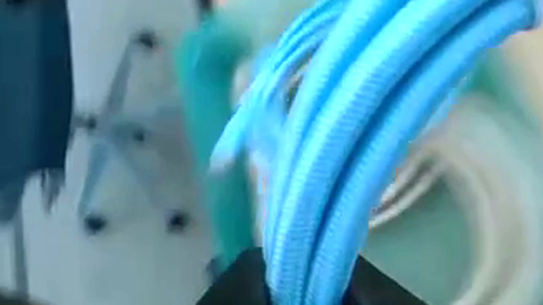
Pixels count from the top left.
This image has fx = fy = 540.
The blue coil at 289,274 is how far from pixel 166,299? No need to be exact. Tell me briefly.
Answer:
roughly 154 centimetres
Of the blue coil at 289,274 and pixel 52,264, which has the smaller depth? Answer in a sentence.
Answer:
That would be the blue coil at 289,274.
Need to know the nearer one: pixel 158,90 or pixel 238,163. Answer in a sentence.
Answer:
Pretty sure it's pixel 238,163.
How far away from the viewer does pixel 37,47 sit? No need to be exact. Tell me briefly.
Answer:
About 119 centimetres from the camera.
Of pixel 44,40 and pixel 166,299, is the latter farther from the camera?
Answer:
Yes.
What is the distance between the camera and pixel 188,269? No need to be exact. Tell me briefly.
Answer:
Looks like 152 centimetres.
